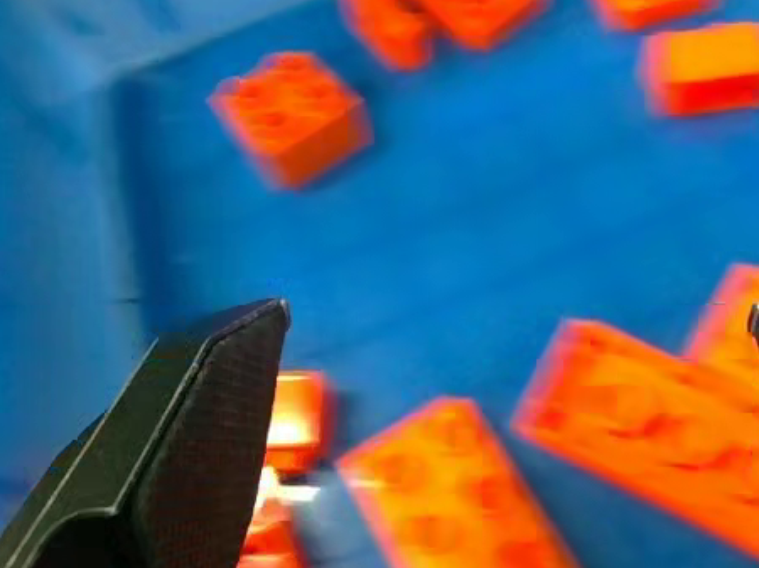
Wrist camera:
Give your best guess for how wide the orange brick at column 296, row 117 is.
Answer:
3.5 cm
